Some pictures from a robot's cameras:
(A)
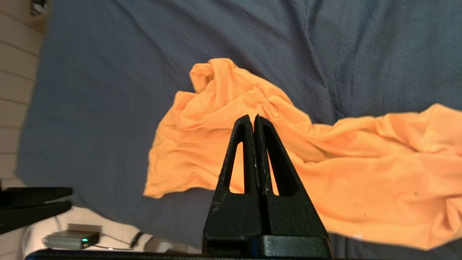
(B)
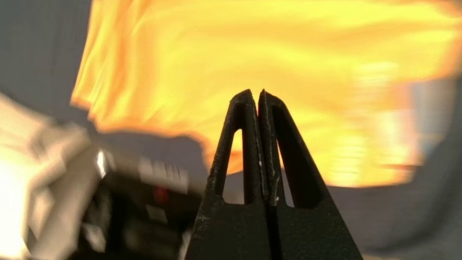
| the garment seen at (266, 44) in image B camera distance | 27 cm. |
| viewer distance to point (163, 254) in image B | 75 cm. |
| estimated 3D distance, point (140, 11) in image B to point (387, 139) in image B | 23 cm. |
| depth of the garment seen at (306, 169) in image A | 33 cm. |
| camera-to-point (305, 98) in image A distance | 37 cm. |
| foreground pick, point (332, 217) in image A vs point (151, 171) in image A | Point (332, 217) in image A. |
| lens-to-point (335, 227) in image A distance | 32 cm. |
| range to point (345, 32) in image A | 37 cm. |
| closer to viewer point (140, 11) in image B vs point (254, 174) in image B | Point (254, 174) in image B. |
